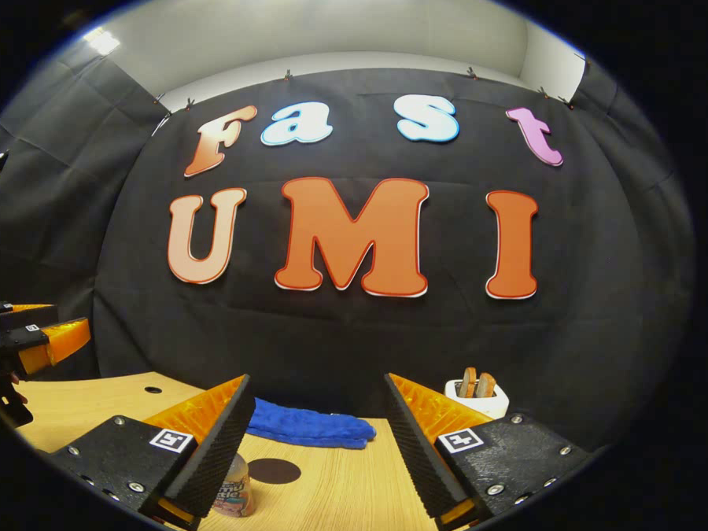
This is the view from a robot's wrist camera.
> How much distance lies between pixel 285,141 and pixel 241,106, point to point? I need it in cm.
41.2 centimetres
> Pixel 466,260 and pixel 422,140: distance? I need it in cm.
38.2 centimetres
> quick q: pixel 466,260 under 100 centimetres from the cam?
Yes
> Let me know the depth of pixel 302,377. I need it in cm.
53.6 centimetres
> Quick one: depth of pixel 499,403? I need it in cm.
31.6 centimetres
> What's the z-distance of pixel 285,141 from the camera? I need it in cm.
65.7 centimetres
> If you stretched a string from pixel 296,82 straight to pixel 302,377, how long would it be? I need it in cm.
120.1 centimetres
